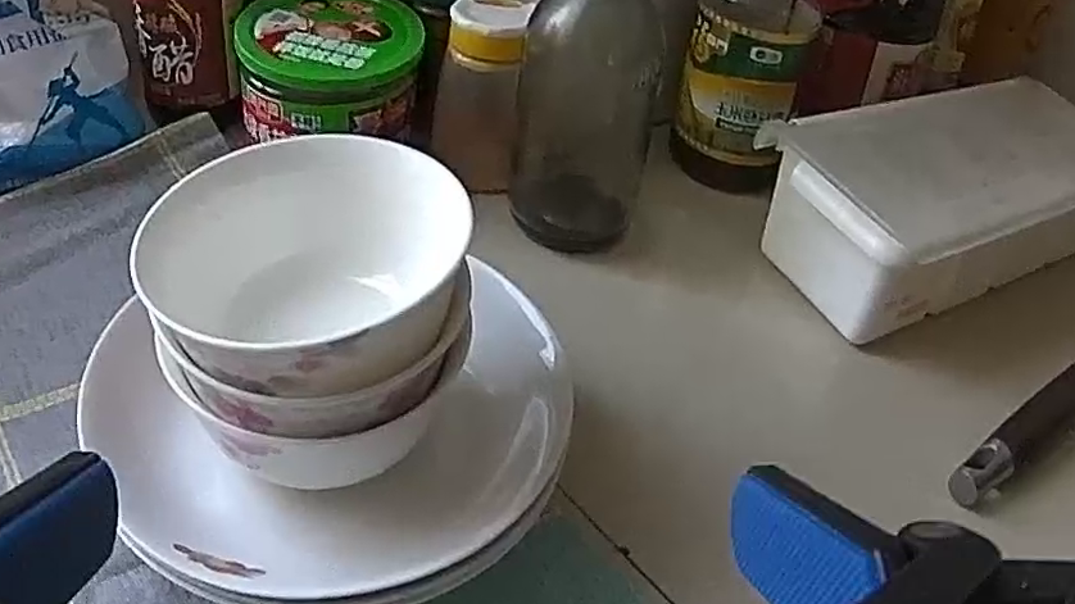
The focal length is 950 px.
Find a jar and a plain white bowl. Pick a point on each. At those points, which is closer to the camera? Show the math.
Jar: at (329, 59), depth: about 46.7 cm
Plain white bowl: at (300, 267), depth: about 32.4 cm
Comparison: 32.4 < 46.7
Closer to the camera: plain white bowl
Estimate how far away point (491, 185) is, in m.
0.502
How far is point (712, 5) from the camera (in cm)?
46.4
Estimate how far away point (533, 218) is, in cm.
46.4
